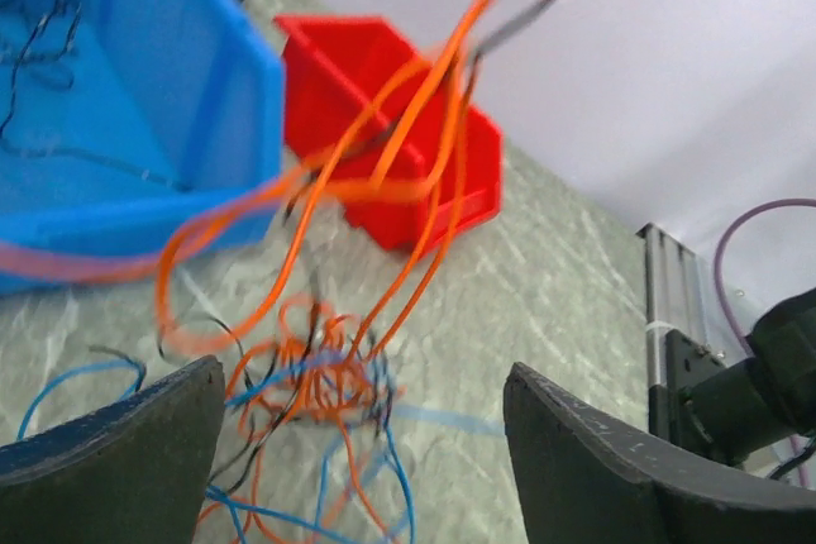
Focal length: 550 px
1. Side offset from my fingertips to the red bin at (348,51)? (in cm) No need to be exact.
3 centimetres left, approximately.
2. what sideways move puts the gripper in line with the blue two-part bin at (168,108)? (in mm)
Should be 126 millimetres left.
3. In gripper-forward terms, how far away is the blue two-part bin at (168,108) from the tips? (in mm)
About 215 millimetres.
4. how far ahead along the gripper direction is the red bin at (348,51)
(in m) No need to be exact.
It's 0.34 metres.
